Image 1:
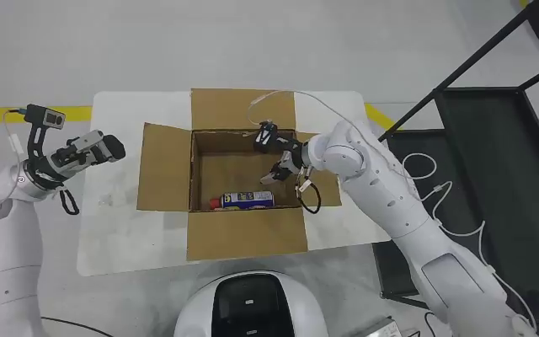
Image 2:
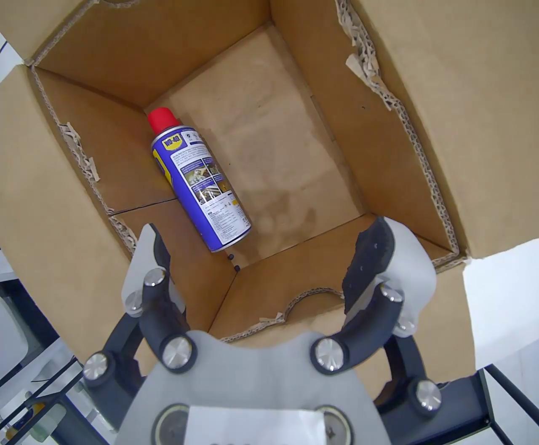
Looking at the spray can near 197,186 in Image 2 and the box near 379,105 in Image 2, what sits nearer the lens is the box.
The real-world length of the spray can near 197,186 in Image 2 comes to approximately 195 mm.
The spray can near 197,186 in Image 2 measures 63 mm across.
